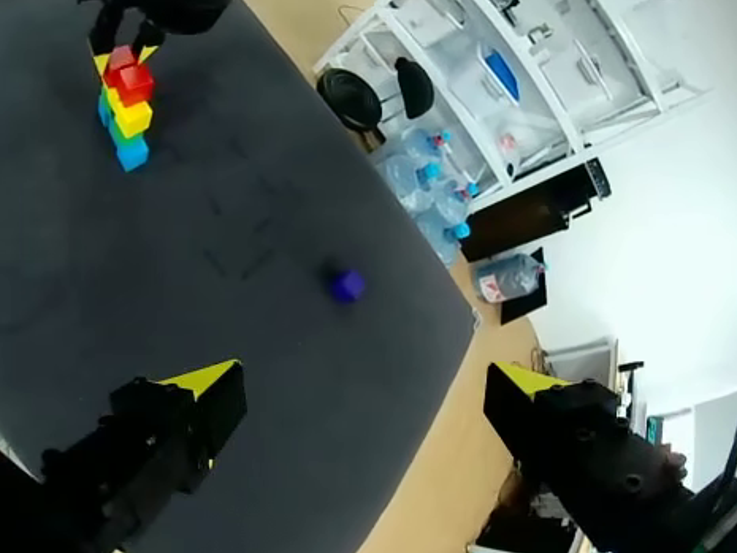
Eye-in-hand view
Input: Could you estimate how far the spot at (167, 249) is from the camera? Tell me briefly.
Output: Roughly 326 mm.
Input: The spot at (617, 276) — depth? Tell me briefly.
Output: Around 1837 mm.
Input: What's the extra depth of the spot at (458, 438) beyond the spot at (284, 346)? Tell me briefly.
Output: About 1171 mm.
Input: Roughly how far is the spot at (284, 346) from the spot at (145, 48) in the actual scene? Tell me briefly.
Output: About 370 mm apart.
